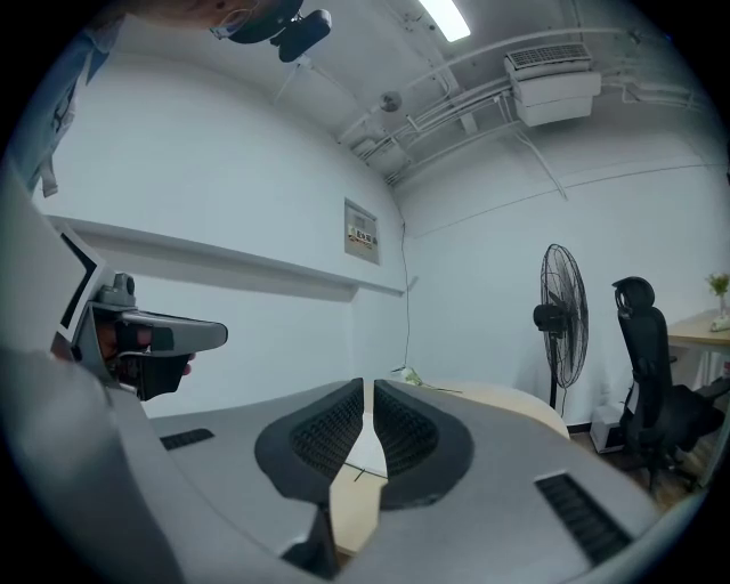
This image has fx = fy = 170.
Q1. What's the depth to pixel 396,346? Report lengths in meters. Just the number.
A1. 1.76

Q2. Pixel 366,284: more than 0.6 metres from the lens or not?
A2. Yes.

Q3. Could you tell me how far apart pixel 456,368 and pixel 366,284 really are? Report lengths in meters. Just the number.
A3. 1.27

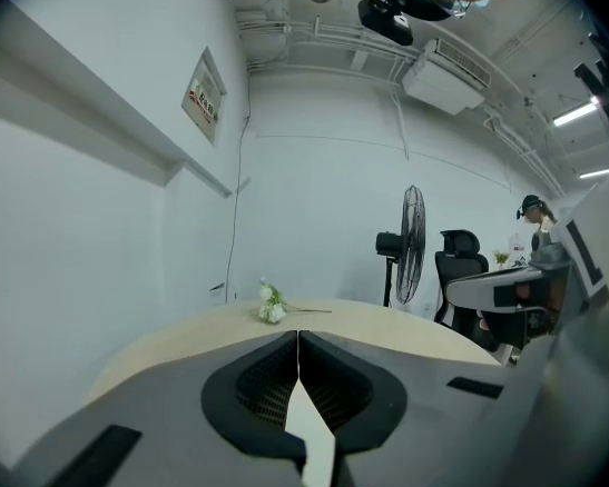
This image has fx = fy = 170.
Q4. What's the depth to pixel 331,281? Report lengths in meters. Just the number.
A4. 1.68

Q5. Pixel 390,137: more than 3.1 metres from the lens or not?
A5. No.

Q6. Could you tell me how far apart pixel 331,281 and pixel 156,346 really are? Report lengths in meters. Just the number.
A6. 1.53

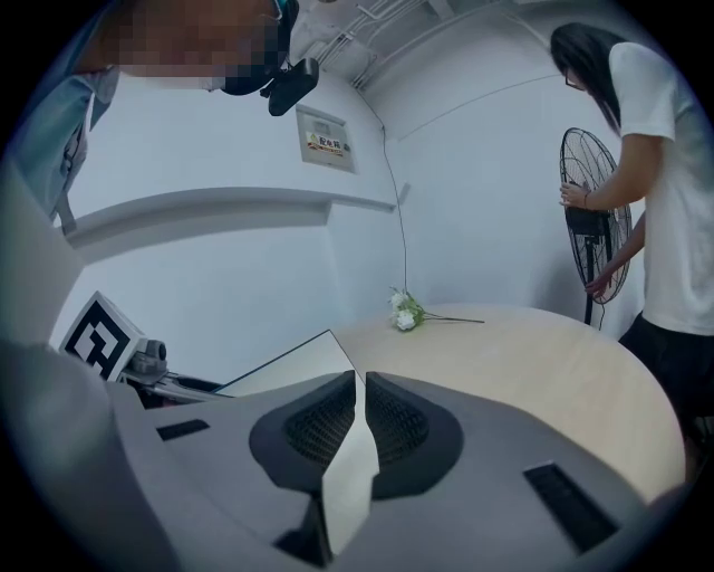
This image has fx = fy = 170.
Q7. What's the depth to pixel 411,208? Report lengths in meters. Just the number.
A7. 1.49

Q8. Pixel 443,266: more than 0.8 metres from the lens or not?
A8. Yes.

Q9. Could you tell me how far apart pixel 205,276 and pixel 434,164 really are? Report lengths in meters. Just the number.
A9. 1.83

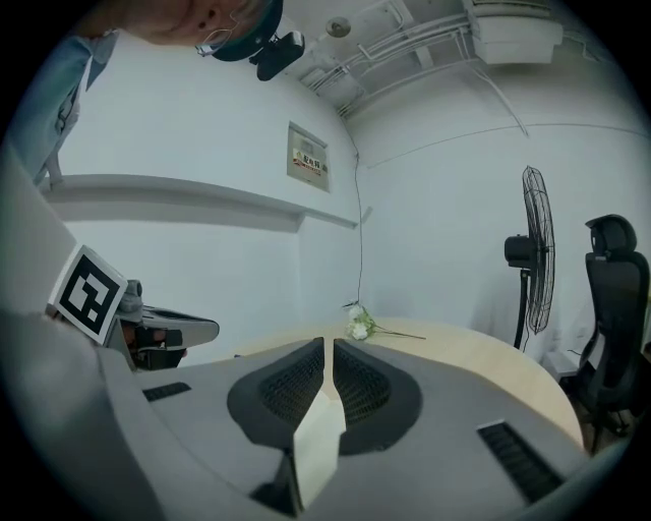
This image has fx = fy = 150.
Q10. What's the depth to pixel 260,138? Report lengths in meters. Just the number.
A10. 0.83

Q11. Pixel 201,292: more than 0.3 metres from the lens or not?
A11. Yes.

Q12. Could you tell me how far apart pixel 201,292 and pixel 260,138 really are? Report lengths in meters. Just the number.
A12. 1.04

